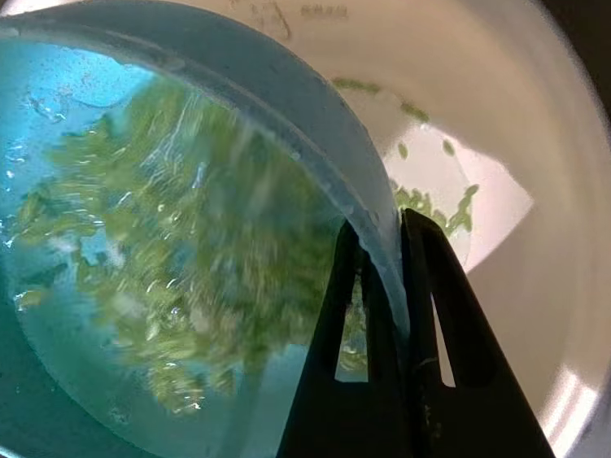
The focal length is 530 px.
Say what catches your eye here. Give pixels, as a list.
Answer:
- white pot (551,221)

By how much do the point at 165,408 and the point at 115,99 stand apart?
96 mm

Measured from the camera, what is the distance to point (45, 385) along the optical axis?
0.546ft

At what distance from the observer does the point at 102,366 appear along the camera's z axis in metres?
0.171

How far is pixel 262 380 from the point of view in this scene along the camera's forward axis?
0.546ft

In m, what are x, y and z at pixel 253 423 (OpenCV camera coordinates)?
(-0.016, 0.062, 0.165)

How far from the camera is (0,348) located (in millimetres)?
161

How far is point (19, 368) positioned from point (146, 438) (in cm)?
4.4

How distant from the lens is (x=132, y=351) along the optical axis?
0.170 metres

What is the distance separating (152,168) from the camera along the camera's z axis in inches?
5.94

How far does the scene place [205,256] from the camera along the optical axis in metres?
0.158

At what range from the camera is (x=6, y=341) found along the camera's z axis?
0.163m

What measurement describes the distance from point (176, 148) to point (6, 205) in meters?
0.052

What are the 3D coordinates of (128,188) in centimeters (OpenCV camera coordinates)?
(-5.1, -1.2, 15.4)

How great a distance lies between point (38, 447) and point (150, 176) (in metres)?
0.085
